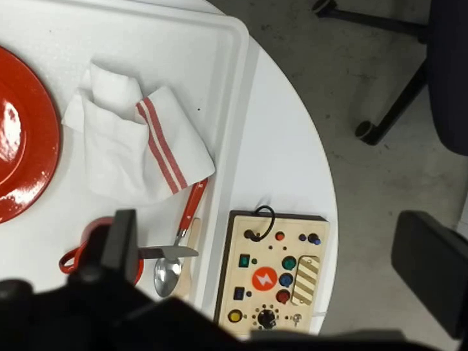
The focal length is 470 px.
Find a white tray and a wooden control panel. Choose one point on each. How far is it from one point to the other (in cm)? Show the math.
White tray: at (173, 37), depth ≈ 63.4 cm
Wooden control panel: at (270, 252), depth ≈ 68.7 cm
Offset across the image ≈ 32.9 cm
Depth offset = 68.7 - 63.4 = 5.3 cm
Straight-line distance = sqrt(offset across the image^2 + depth offset^2) = sqrt(32.9^2 + 5.3^2) = 33.3 cm
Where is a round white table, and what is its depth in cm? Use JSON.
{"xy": [286, 152], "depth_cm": 68.8}
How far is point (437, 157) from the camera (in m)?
1.491
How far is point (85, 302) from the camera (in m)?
0.106
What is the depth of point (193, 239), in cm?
70.0
